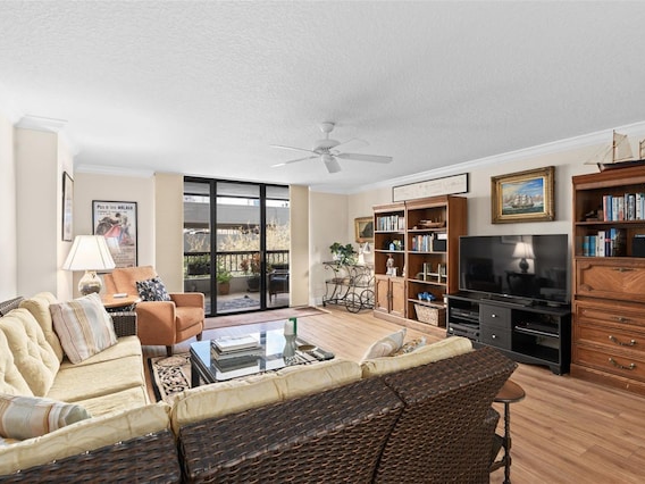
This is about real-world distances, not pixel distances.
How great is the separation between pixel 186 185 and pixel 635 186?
5.77 meters

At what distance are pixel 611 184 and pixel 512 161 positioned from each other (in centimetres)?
136

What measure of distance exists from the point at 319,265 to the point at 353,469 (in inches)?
234

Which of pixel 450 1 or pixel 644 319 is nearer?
pixel 450 1

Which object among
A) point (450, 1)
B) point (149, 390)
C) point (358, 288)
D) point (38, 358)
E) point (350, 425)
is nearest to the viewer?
point (350, 425)

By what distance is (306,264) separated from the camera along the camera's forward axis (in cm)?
695

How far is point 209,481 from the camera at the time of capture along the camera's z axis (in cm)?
89

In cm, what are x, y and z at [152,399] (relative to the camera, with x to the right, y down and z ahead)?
(-139, 129, 291)

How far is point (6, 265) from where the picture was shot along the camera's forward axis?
2.75 metres

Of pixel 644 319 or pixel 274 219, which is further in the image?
pixel 274 219

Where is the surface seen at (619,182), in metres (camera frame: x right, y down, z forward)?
(2.60, -0.52, 3.13)

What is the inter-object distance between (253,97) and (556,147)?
10.9 ft

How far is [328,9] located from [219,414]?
1.72m

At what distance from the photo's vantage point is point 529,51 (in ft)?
6.69

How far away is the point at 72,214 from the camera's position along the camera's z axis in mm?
4484

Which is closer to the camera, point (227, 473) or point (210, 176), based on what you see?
point (227, 473)

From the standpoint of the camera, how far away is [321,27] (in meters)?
1.80

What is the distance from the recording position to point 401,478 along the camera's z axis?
136cm

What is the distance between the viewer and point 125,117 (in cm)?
307

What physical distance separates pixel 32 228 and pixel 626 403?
5.10 meters

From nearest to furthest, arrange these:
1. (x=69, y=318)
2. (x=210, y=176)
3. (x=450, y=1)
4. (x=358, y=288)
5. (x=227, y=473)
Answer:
(x=227, y=473) → (x=450, y=1) → (x=69, y=318) → (x=210, y=176) → (x=358, y=288)

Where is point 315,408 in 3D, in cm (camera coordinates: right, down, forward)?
(-2, 52, 111)

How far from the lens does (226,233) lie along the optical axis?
6238mm
